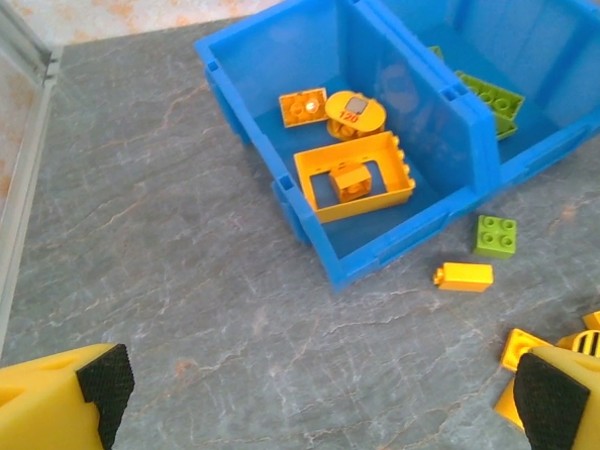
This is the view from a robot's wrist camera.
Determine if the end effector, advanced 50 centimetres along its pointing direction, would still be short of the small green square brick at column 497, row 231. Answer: Nope.
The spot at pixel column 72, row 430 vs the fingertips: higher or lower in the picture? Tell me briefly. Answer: The spot at pixel column 72, row 430 is lower in the picture.
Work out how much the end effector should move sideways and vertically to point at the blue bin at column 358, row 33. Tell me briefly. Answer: The offset is 3.1 centimetres right and 6.5 centimetres up.
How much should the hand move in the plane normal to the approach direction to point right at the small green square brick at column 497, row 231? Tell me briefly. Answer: Shift 15.4 centimetres right and 9.3 centimetres down.
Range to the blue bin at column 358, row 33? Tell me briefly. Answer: It's roughly 37.2 centimetres from the lens.
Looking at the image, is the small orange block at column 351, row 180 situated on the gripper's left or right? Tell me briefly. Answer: Pretty sure it's right.
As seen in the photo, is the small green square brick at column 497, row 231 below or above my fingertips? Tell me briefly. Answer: In the photo, the small green square brick at column 497, row 231 is above the fingertips.
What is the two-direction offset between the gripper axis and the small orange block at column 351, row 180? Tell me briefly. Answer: Move 2.5 centimetres right and 5.7 centimetres down.
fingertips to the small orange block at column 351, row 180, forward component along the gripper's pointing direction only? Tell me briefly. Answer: Still 27.5 centimetres.
